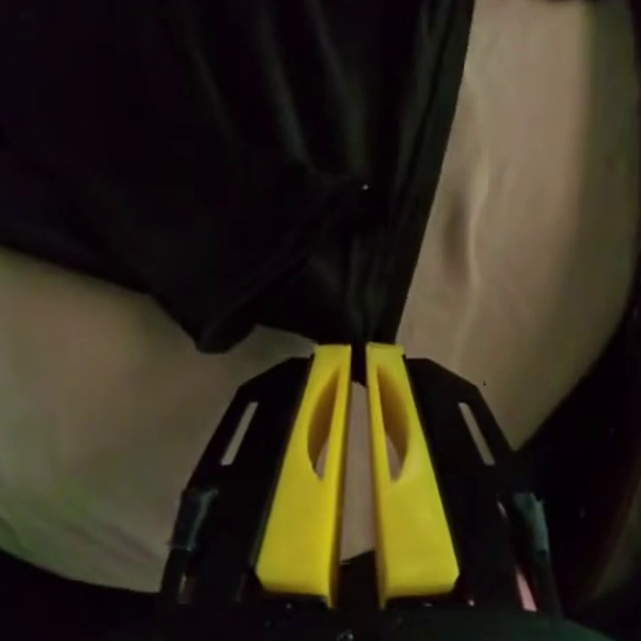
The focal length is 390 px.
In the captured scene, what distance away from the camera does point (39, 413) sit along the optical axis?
235mm

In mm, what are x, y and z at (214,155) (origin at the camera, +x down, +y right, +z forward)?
(-102, -66, 227)

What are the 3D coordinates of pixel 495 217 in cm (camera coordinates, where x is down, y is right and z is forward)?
(-6.3, 10.2, 21.1)

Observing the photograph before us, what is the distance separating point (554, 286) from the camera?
0.664 ft

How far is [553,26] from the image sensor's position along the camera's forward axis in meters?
0.223

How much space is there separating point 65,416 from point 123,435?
2.03 inches

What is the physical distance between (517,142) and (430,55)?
0.270ft

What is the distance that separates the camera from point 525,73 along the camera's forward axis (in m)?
0.220

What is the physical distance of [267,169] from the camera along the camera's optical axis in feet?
0.727

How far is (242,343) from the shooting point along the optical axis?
0.725 feet

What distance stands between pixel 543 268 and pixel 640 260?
69 mm

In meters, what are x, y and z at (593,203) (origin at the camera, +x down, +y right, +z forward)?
(-0.079, 0.172, 0.205)

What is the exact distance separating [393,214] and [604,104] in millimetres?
191

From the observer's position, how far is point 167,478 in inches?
8.61

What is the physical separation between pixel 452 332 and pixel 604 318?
100mm

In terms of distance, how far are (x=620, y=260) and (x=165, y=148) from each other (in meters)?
0.301

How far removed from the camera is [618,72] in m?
0.212

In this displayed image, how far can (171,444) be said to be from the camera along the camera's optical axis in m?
0.220
